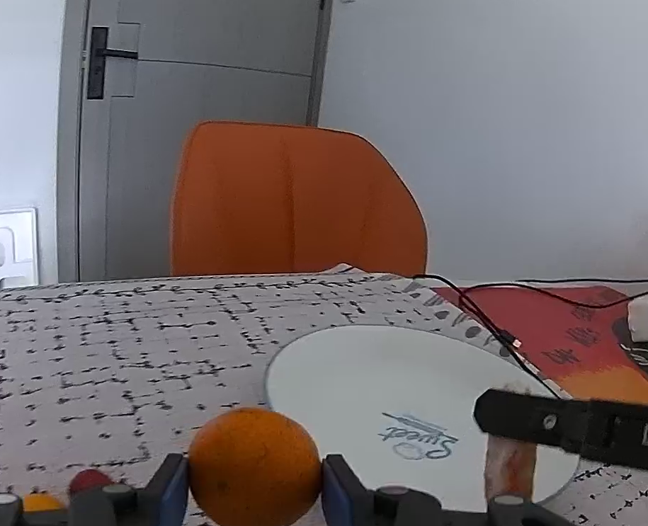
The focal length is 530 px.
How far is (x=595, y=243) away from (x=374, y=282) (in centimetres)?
57.0

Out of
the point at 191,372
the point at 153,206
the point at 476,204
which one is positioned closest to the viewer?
the point at 191,372

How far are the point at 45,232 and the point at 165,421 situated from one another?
4.822 feet

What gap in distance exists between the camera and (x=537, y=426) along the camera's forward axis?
0.491 ft

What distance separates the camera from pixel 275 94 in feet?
5.757

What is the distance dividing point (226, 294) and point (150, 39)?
1.302 meters

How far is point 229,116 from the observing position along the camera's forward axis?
5.572 ft

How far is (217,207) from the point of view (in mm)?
751

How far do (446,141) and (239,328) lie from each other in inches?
39.60

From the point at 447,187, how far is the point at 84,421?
114.9 centimetres

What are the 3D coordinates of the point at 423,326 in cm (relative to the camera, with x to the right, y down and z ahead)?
(9.8, 6.0, 51.2)

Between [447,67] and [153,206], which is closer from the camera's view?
[447,67]

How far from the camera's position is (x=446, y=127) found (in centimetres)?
128.7

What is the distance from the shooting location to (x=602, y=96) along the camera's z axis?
2.894 feet

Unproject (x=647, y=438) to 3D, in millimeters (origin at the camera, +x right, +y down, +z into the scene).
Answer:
(89, 42, 116)

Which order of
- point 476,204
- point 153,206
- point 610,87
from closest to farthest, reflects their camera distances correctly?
point 610,87, point 476,204, point 153,206

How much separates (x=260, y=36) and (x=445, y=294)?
53.29 inches

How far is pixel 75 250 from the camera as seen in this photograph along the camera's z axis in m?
1.573

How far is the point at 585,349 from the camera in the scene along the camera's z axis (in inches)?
21.83

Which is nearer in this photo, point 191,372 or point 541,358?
point 191,372

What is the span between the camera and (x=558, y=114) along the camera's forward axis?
0.981 m

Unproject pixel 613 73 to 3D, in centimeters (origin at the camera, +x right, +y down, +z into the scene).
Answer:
(55.7, -37.6, 85.3)

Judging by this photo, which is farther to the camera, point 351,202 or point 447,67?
point 447,67
